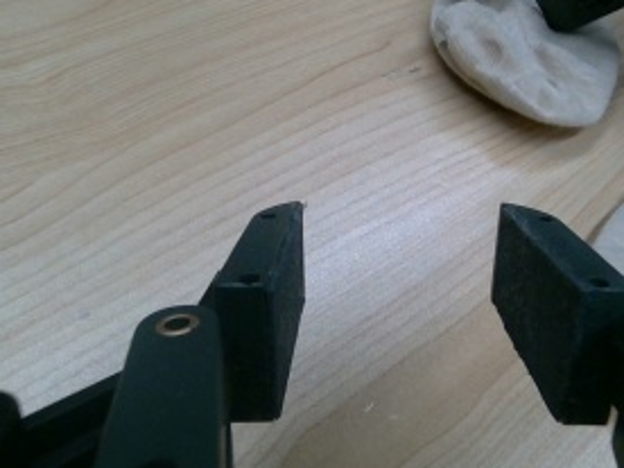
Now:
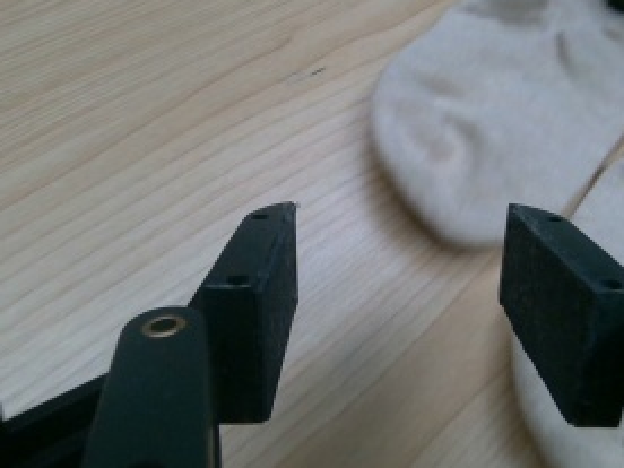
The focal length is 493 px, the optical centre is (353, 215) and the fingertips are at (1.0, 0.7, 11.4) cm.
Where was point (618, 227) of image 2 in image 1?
out of view
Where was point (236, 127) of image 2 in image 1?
[349, 109]
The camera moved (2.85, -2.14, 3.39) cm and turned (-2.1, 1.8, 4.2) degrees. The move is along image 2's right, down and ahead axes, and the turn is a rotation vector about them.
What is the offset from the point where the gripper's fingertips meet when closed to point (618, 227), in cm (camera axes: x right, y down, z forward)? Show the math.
In image 1: out of view, so can't triangulate
Estimated depth ≈ 15.7 cm
Right of the camera = (x - centre x) * depth / focal length = (618 - 353) * 15.7 / 493 = 8.4 cm
Down from the camera = (y - centre y) * depth / focal length = (227 - 215) * 15.7 / 493 = 0.4 cm
From the fingertips = (right, down, depth) - fingertips = (8.4, 0.4, 15.7) - (1.0, 0.7, 11.4) = (7.4, -0.3, 4.3) cm
Between the fingers? no
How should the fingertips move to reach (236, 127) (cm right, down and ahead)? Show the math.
In image 1: (349, 109)
Lens distortion: small
With the camera's turn undone = (349, 109) rotated by (2.1, -1.8, -4.2) degrees = (325, 91)
Disparity in x = 325 - 236 = 89 px
Pixels from centre = 325 - 353 = -28 px
Depth = (focal length * move right - pixels from centre * move ahead) / disparity = (493 * 2.85 - (-28) * 3.39) / 89 = (1405.05 - (-94.92)) / 89 = 1499.97 / 89 = 16.9 cm
Right of the camera = (x - centre x) * depth / focal length = (236 - 353) * 16.9 / 493 = -4.0 cm
Down from the camera = (y - centre y) * depth / focal length = (127 - 215) * 16.9 / 493 = -3.0 cm
From the fingertips = (right, down, depth) - fingertips = (-4.0, -3.0, 16.9) - (1.0, 0.7, 11.4) = (-5.0, -3.7, 5.5) cm
Between the fingers? no
